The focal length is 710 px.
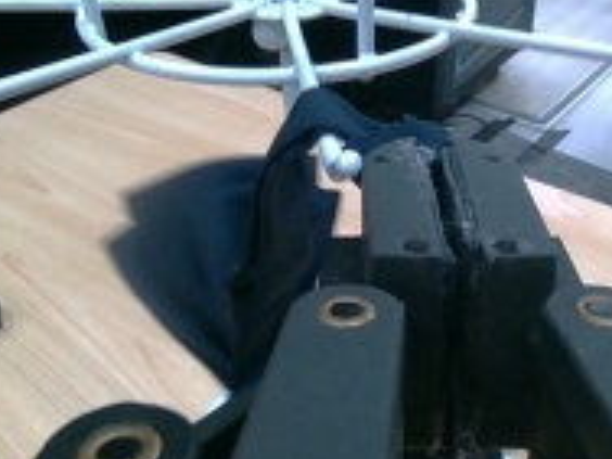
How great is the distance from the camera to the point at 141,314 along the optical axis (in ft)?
1.263

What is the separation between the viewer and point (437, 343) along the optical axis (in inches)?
3.23

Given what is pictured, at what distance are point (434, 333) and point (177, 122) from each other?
1.598 feet

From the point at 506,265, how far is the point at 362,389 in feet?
0.081

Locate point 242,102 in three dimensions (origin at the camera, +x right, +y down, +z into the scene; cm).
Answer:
(-5.0, -10.2, 56.6)

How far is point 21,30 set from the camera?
1297 mm

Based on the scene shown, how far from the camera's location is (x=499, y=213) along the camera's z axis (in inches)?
3.35

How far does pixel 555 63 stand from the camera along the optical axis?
2.074 metres

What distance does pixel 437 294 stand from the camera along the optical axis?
0.262 ft

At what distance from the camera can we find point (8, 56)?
1.297m

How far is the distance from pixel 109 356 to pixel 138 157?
0.600ft

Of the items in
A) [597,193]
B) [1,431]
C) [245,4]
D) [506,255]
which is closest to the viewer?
[506,255]

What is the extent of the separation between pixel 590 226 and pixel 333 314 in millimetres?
382

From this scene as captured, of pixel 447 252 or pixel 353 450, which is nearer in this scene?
pixel 353 450

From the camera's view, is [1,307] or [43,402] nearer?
[43,402]

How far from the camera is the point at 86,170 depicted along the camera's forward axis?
0.499m

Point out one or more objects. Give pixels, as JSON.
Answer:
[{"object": "dark tie", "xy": [268, 222]}]

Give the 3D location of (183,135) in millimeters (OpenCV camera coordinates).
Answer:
(-89, -71, 531)
